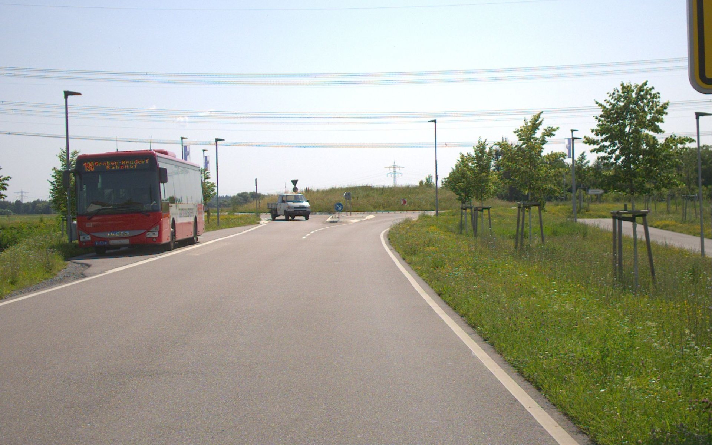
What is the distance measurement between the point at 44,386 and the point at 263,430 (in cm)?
270

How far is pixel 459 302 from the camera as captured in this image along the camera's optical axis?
1881 centimetres

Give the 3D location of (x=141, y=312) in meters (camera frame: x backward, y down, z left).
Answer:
(-17.02, 1.25, 2.85)

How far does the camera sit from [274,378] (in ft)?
35.6

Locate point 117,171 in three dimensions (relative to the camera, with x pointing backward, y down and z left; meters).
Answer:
(-37.06, -1.33, 6.89)

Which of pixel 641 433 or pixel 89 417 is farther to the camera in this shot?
pixel 89 417

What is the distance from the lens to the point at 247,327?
590 inches

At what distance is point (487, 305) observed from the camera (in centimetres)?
1687

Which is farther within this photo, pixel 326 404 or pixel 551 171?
pixel 551 171

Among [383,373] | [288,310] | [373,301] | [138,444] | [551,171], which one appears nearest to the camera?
[138,444]

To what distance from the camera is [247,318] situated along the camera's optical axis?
52.6 feet

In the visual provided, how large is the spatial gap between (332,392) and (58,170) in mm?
43345

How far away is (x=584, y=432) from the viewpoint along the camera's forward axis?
8.33 metres

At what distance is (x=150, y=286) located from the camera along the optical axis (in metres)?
21.8

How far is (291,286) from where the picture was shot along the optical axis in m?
21.9

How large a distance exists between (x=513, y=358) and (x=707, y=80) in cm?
415

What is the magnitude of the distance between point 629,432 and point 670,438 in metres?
0.36

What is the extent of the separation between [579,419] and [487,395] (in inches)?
49.8

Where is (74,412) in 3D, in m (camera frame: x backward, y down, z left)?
(-9.11, 1.38, 2.00)

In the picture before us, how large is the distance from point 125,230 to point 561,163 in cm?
1293

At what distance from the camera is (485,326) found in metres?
15.3

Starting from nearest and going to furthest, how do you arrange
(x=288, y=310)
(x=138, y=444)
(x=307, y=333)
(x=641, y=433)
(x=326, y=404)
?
(x=641, y=433), (x=138, y=444), (x=326, y=404), (x=307, y=333), (x=288, y=310)

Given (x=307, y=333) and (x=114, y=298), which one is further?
(x=114, y=298)
